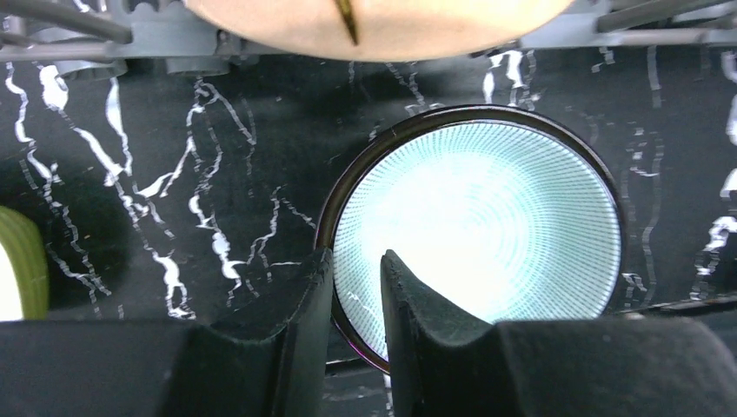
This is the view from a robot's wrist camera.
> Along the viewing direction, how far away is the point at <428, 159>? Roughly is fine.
16 centimetres
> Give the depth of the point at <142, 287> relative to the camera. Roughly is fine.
22 centimetres
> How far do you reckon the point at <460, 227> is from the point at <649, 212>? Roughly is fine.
14 centimetres
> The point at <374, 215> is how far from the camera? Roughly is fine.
17 centimetres
